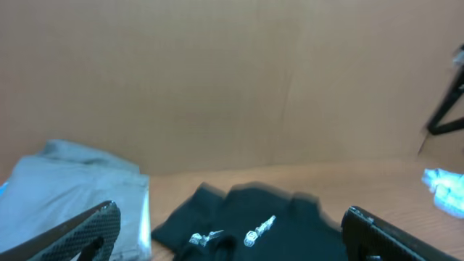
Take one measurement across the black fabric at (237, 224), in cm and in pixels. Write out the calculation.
Physical size ≈ 38.0 cm
Endpoints: (164, 224), (326, 224)
Size in pixels = 326 - 164 = 162 px
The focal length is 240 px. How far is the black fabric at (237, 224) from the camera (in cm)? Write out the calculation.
Distance from the camera = focal length * physical size / size in pixels = 240 * 38.0 / 162 = 56.3 cm
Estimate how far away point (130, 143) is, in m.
0.594
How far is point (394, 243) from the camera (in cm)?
6.6
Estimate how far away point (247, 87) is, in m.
0.616
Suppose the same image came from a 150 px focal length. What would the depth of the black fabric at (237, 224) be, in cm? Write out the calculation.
Distance from the camera = focal length * physical size / size in pixels = 150 * 38.0 / 162 = 35.2 cm
